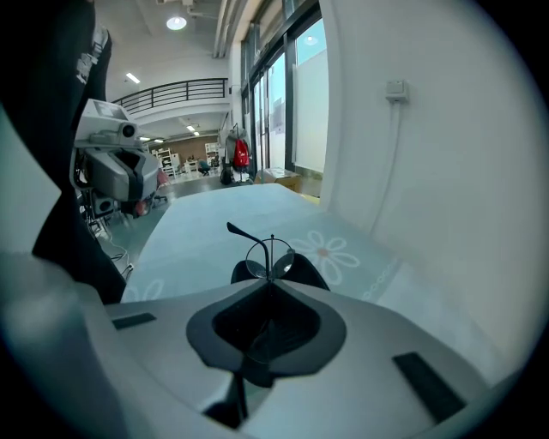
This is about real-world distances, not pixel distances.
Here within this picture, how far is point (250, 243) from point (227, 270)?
84 mm

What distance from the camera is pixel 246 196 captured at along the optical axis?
0.567 m

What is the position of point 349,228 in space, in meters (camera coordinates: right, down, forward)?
(0.219, 0.036, 0.337)

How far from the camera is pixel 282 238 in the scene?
30.6cm

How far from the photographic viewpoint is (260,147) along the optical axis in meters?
2.411

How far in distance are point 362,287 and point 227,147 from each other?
3177mm

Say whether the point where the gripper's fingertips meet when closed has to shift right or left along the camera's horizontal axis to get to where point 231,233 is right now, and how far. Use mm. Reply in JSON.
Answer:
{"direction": "left", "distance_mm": 102}

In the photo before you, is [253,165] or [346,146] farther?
[253,165]

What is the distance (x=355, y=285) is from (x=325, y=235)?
0.145m

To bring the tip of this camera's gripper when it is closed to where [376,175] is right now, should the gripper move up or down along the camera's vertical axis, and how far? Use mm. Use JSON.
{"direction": "up", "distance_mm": 221}

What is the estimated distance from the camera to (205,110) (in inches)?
122.43

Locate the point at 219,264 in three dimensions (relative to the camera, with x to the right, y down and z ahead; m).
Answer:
(-0.107, 0.097, 0.237)

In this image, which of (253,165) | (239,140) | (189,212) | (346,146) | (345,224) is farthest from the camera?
(253,165)

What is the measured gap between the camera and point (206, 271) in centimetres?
22.0

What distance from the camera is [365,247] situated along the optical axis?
0.267 m

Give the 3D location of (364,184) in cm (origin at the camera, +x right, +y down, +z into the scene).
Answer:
(41.0, -14.0, 50.3)

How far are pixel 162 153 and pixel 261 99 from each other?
14.835ft

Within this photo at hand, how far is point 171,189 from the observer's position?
3.487m

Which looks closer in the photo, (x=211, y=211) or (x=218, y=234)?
(x=218, y=234)

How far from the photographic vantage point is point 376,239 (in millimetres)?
495

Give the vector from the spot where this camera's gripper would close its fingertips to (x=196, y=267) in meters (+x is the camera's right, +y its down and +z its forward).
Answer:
(-0.144, 0.050, 0.118)

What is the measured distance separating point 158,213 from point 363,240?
10.494 feet

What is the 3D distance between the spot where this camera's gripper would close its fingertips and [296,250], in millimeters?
175

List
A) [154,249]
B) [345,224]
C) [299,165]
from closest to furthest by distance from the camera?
[154,249]
[345,224]
[299,165]

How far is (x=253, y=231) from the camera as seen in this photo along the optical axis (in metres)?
0.334

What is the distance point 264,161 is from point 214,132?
3478 millimetres
